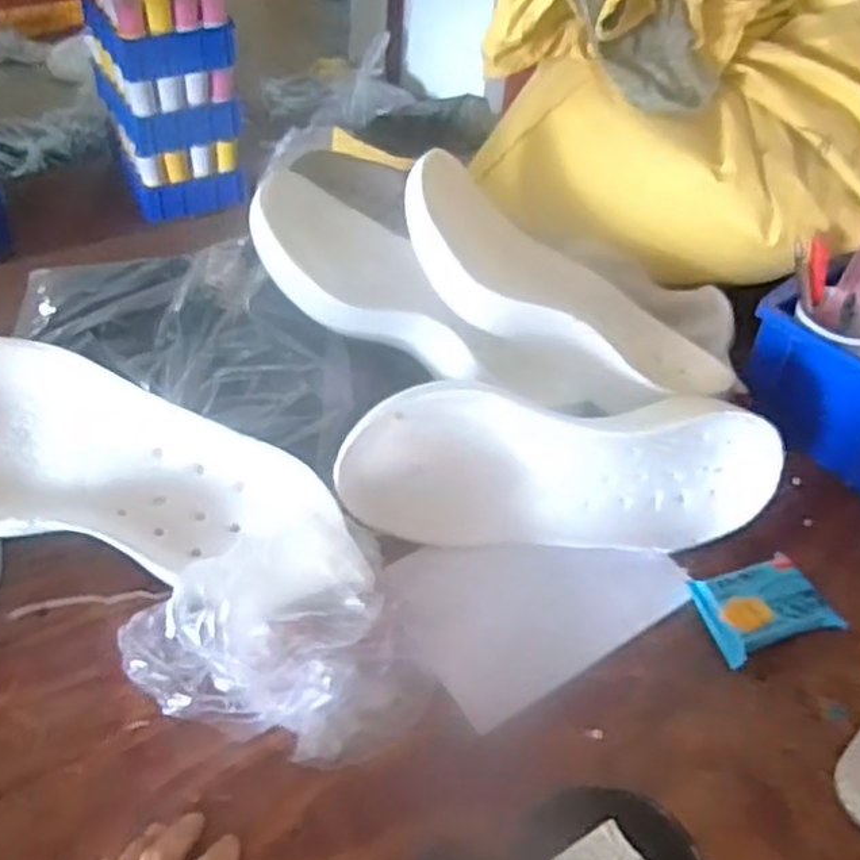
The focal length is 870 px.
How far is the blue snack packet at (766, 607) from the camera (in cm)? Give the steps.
Edge pixels: (707, 633), (818, 590)
Actual size ≈ 7.7 cm
Size in pixels = √((818 - 707)² + (633 - 590)²) = 119 px
Depth = focal length × actual size / size in pixels = 870 × 7.7 / 119 = 56.3 cm
